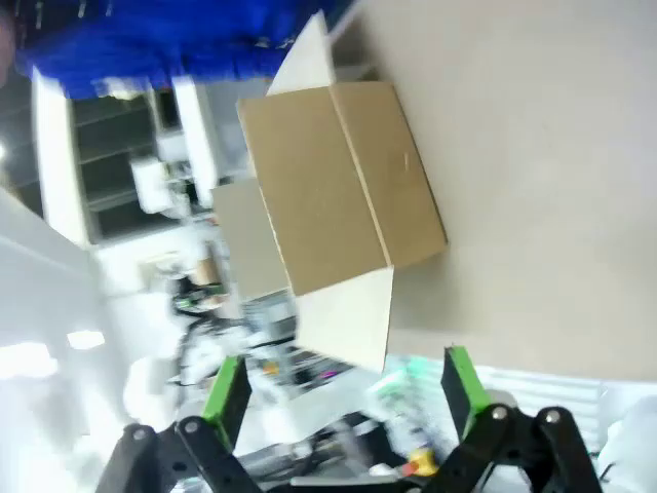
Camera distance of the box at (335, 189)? around 44.8 cm
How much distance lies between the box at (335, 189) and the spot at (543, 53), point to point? around 28.5 cm
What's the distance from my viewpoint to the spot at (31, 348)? around 242.1 cm
